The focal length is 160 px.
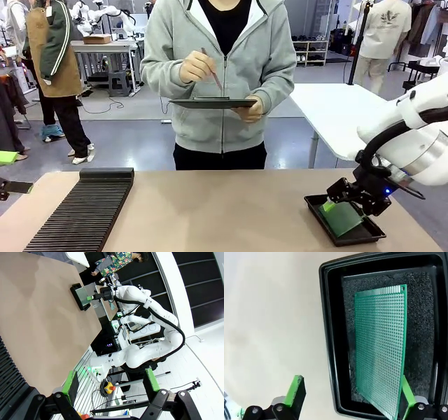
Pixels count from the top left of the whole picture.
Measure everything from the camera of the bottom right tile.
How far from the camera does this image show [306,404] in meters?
0.270

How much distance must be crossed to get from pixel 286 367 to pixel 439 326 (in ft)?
0.809

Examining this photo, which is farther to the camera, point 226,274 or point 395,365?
point 226,274

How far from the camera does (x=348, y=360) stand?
20.0cm

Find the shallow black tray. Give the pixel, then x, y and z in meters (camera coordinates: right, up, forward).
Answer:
(328, 334), at (-0.009, 0.001, 0.184)

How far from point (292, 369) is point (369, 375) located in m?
0.153

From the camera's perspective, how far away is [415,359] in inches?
6.30

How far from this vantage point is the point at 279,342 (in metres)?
0.275

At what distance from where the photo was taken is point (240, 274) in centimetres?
31.8

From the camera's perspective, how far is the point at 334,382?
0.195 metres

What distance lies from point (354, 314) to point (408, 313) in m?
0.063

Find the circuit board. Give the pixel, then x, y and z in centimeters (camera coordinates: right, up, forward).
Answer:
(380, 352), at (4.2, -1.6, 14.7)

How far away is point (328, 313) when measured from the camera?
181mm

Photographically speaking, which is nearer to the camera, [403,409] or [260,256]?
[403,409]

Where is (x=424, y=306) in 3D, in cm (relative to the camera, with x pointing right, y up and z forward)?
(9.2, 3.0, 14.7)

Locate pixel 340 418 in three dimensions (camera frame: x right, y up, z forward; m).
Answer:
(0.006, -0.136, 0.239)

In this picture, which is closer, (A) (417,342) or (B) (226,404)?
(A) (417,342)

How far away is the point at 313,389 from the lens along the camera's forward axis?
0.254 m

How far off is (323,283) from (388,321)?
8.7 cm
